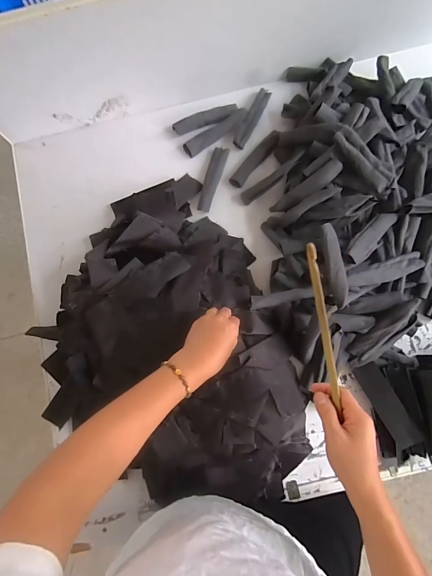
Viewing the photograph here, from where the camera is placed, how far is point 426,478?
1.356m

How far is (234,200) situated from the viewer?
67.3 centimetres

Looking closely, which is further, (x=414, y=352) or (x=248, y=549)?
(x=414, y=352)

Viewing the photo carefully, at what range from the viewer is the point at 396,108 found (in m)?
0.613

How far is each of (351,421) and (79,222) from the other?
0.646 meters

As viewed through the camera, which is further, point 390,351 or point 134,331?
point 390,351

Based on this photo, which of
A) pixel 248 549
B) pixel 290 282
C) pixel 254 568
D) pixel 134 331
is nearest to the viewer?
pixel 254 568

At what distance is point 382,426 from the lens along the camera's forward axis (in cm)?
58.4

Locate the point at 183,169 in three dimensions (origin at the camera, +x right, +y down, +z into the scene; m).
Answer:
(-0.072, -0.264, 0.687)

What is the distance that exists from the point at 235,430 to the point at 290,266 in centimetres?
31.3

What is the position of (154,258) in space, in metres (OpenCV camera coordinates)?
(-0.121, -0.059, 0.609)

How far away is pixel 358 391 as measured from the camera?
1.975 feet

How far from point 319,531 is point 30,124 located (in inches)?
44.30

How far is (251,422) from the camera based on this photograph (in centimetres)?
53.7

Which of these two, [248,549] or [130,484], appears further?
[130,484]

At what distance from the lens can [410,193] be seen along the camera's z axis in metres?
0.601

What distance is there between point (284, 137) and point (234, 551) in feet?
2.202

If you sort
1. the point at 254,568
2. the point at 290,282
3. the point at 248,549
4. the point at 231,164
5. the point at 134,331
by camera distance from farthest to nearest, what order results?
1. the point at 231,164
2. the point at 290,282
3. the point at 134,331
4. the point at 248,549
5. the point at 254,568

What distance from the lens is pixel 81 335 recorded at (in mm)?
547

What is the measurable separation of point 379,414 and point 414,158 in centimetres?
49.3

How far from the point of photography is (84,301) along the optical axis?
55.8 centimetres

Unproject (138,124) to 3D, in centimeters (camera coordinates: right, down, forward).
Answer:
(-17.7, -37.5, 70.6)

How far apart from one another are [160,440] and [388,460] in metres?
0.427
